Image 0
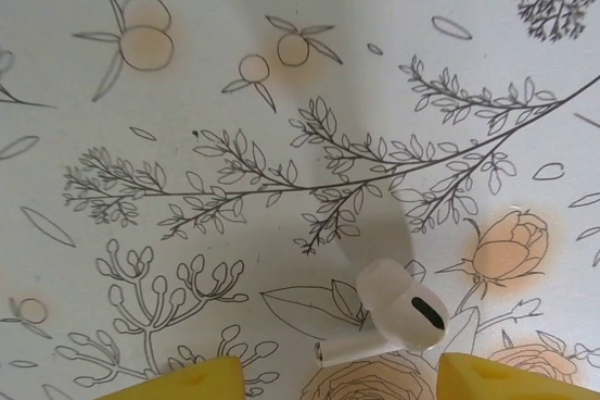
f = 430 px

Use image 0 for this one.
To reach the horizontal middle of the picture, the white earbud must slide left.
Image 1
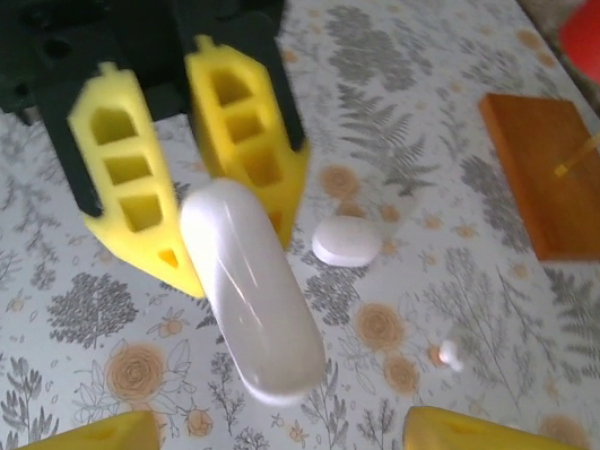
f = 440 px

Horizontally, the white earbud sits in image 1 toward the right.
